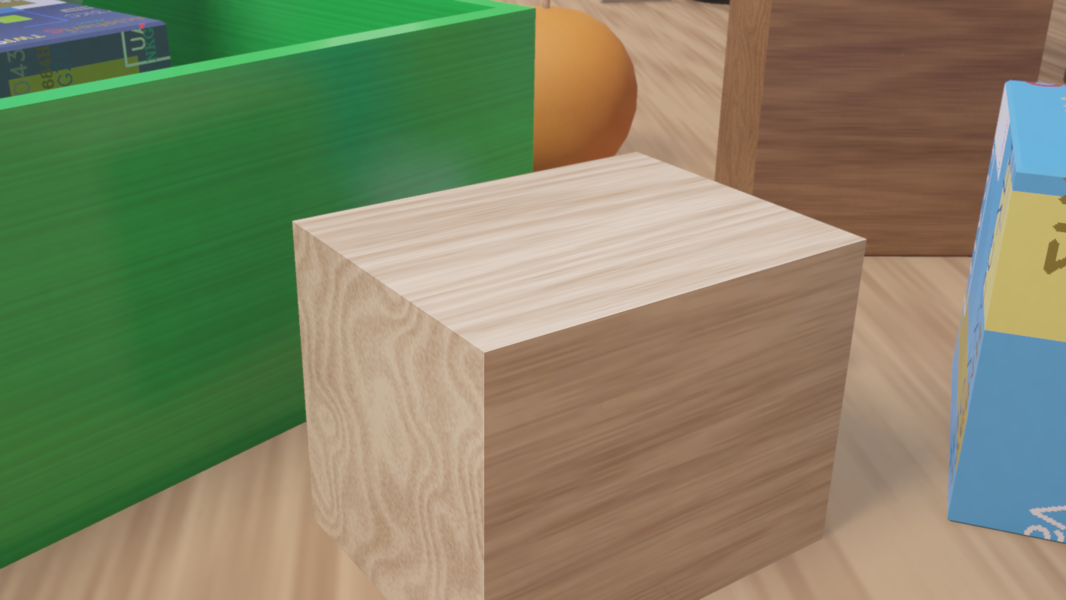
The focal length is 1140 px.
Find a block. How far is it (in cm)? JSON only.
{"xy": [573, 383], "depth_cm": 15.1}
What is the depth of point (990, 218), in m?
0.215
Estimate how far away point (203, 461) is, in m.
0.216
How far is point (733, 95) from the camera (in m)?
0.340
